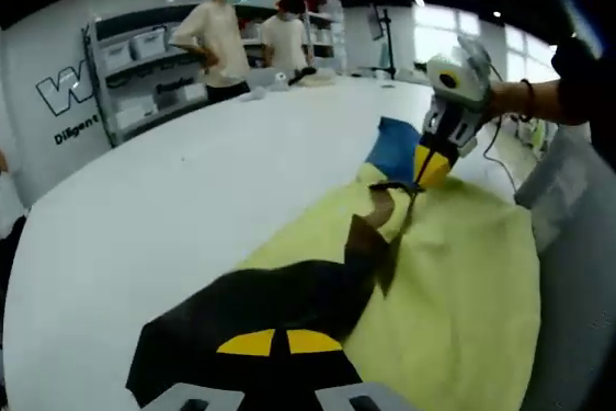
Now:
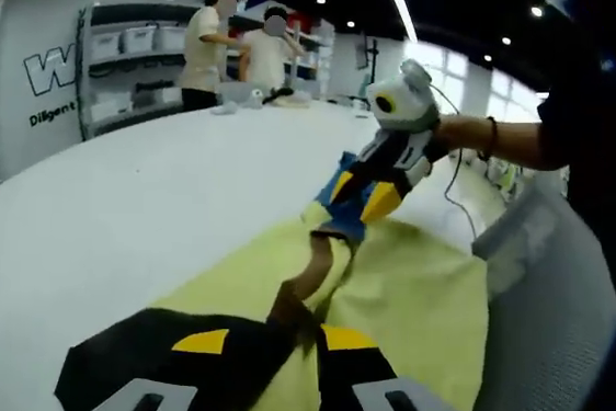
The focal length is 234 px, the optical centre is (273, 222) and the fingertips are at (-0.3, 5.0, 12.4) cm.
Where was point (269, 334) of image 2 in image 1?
[349, 273]
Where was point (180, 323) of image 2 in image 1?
[267, 277]
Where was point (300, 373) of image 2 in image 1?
[384, 311]
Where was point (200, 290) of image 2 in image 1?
[274, 250]
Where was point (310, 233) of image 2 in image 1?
[369, 188]
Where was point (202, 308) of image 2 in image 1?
[284, 261]
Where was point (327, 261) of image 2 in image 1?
[389, 206]
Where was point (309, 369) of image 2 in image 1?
[391, 307]
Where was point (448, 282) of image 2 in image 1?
[499, 229]
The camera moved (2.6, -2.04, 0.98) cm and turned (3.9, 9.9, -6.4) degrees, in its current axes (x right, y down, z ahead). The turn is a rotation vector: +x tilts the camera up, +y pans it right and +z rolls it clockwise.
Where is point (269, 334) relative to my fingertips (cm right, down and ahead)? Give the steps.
Same point in image 1: (349, 273)
Lens distortion: too large to triangulate
Depth ≈ 14.1 cm
Right of the camera ≈ -0.3 cm
Down from the camera ≈ 7.4 cm
From the fingertips = (right, down, depth) - fingertips = (-0.3, 7.4, 14.1) - (-0.3, 5.0, 12.4) = (0.0, 2.4, 1.7) cm
Between the fingers? no
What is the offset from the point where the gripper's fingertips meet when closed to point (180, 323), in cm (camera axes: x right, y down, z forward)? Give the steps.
Same point in image 1: (267, 277)
Lens distortion: too large to triangulate
Depth ≈ 14.1 cm
Right of the camera ≈ -6.4 cm
Down from the camera ≈ 7.0 cm
From the fingertips = (right, down, depth) - fingertips = (-6.4, 7.0, 14.1) - (-0.3, 5.0, 12.4) = (-6.1, 2.0, 1.7) cm
Between the fingers? no
